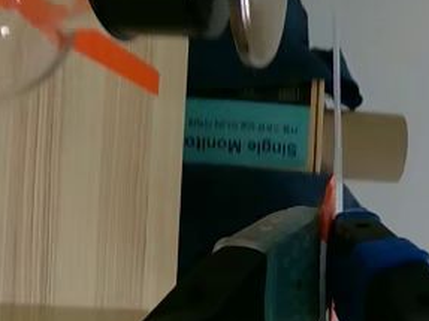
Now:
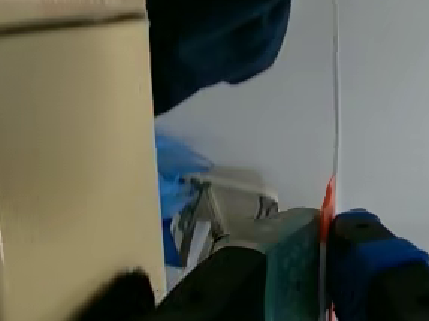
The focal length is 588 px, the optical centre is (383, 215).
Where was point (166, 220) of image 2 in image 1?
out of view
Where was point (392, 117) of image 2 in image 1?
out of view
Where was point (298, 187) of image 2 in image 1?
out of view
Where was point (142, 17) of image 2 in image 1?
out of view
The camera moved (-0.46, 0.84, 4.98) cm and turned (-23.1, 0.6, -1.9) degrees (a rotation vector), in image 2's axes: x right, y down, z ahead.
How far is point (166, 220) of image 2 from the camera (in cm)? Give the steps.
Match in image 1: out of view, so can't triangulate
Depth by eye ≈ 194.7 cm
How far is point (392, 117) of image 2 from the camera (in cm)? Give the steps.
Match in image 1: out of view, so can't triangulate
Depth by eye ≈ 169.4 cm
